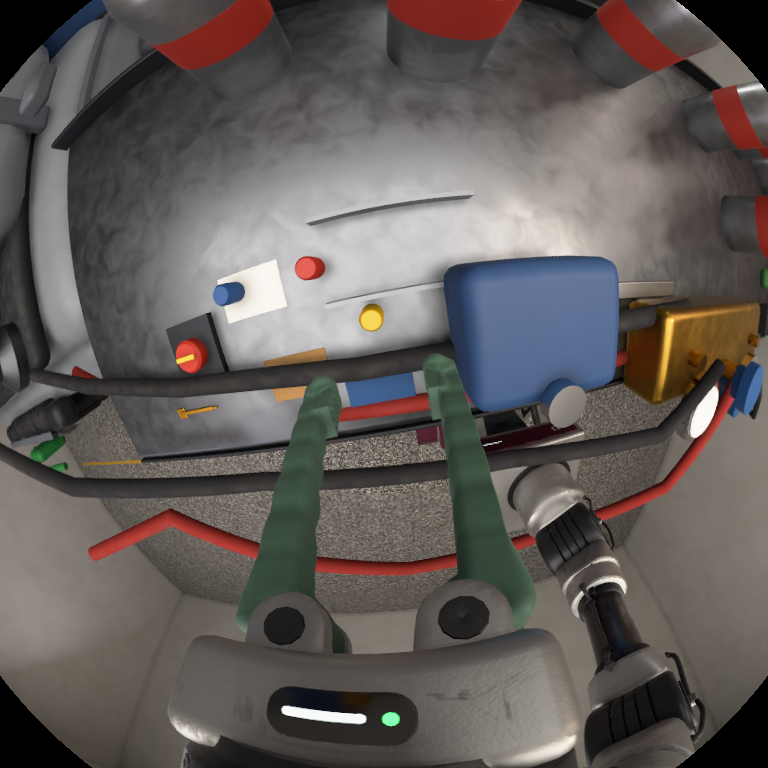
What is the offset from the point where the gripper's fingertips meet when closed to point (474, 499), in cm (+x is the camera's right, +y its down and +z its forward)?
(2.5, 2.9, -10.5)

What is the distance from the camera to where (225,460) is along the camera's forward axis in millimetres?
1684

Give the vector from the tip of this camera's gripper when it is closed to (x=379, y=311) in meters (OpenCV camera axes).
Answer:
(-0.005, -0.115, 0.276)

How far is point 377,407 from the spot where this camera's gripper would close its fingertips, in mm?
392

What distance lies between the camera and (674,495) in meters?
1.595

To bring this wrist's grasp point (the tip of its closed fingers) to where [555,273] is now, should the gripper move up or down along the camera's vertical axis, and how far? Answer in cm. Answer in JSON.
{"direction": "up", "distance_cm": 14.9}

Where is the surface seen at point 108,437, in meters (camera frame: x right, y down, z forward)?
(-2.348, 0.456, 1.656)

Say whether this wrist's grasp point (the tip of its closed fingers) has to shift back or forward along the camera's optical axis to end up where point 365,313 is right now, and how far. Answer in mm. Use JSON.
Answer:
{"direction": "forward", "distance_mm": 272}

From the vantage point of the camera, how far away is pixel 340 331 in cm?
51.7

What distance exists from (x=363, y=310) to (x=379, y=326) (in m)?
0.036

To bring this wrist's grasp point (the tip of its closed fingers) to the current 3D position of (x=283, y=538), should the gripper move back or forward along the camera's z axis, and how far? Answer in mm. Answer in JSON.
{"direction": "back", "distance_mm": 106}

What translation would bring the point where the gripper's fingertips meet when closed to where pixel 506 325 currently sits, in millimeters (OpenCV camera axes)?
(162, -77, 179)

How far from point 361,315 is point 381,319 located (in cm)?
3.2

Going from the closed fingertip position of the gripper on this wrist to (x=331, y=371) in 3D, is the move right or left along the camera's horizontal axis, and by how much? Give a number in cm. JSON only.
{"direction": "left", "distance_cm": 8.8}

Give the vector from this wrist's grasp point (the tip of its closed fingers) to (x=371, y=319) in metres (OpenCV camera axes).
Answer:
(-0.018, -0.102, 0.276)

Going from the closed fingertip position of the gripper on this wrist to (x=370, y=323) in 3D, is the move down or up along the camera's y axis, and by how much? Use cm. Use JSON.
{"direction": "up", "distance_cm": 9.6}

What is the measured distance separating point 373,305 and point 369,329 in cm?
4.8

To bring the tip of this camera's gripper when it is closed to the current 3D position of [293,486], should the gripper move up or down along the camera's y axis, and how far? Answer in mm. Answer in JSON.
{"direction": "down", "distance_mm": 33}

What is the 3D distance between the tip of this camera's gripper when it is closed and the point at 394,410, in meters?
0.390

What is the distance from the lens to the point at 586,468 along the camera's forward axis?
1.751 m
